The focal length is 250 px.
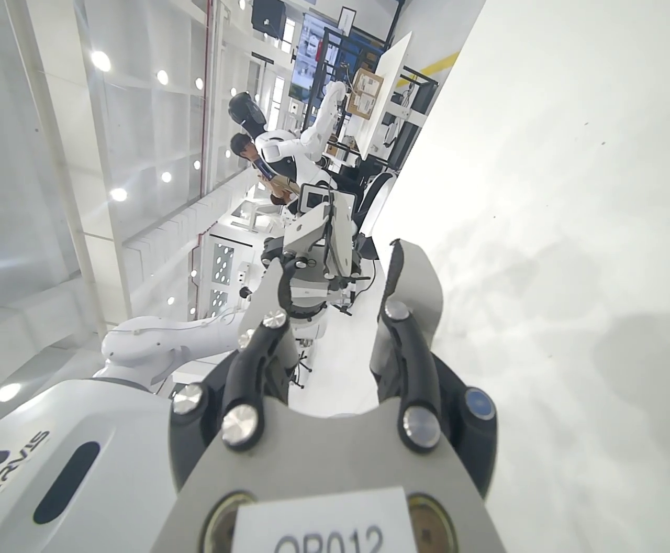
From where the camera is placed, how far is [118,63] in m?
3.126

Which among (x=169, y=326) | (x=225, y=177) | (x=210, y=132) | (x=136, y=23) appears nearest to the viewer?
(x=169, y=326)

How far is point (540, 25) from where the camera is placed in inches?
10.17

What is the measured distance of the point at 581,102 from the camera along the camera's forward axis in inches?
7.67

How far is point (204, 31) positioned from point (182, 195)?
297.6cm

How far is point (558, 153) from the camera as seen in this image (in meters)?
0.203

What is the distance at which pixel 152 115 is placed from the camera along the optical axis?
3820 mm

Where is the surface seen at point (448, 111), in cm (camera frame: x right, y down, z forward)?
(18.7, -26.1, 40.5)

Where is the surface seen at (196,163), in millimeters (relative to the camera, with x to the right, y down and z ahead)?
(-3105, -2163, 5028)

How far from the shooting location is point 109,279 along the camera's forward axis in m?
3.763

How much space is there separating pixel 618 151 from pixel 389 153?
2.906 meters

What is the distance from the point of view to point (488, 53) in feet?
1.119

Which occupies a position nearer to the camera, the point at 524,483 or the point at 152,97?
the point at 524,483

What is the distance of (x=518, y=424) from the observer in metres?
0.173

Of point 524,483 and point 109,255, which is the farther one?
point 109,255

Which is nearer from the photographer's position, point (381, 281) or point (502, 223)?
point (502, 223)

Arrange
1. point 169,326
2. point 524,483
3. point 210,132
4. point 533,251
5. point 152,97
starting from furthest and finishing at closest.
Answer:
1. point 210,132
2. point 152,97
3. point 169,326
4. point 533,251
5. point 524,483

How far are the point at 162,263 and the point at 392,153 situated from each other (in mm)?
4778

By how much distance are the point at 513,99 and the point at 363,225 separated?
1.628 meters

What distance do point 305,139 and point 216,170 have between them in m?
4.975

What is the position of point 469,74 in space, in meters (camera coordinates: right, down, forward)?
(0.206, -0.302, 0.376)

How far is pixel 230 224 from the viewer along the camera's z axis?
5522mm

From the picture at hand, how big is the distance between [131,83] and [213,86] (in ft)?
5.298
